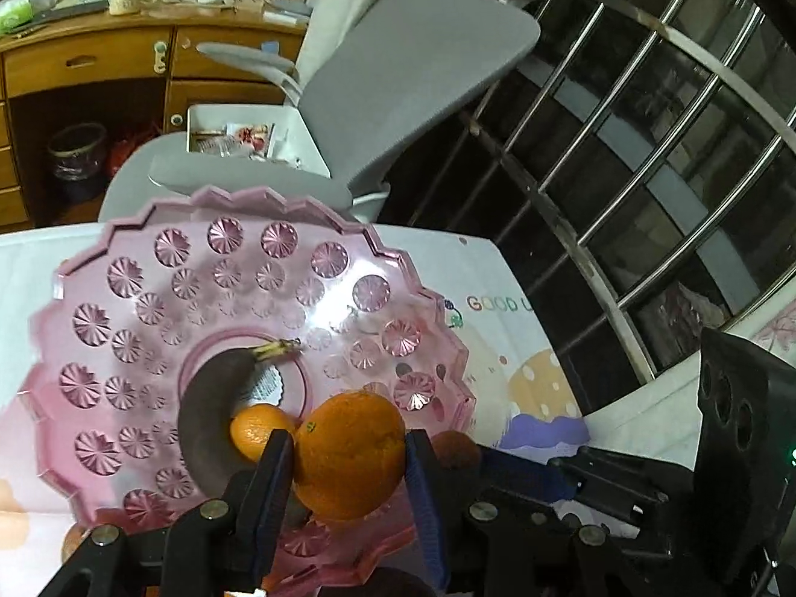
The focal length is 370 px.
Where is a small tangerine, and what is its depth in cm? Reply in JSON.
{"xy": [255, 430], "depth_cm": 20.6}
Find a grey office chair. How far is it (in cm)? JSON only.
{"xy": [394, 78], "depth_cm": 45.9}
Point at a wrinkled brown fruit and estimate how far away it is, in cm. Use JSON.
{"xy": [454, 448], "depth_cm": 15.7}
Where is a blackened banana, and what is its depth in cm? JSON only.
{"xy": [205, 414], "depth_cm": 20.5}
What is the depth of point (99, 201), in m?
1.093
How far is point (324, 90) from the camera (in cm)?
62.1
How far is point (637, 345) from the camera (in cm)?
38.1
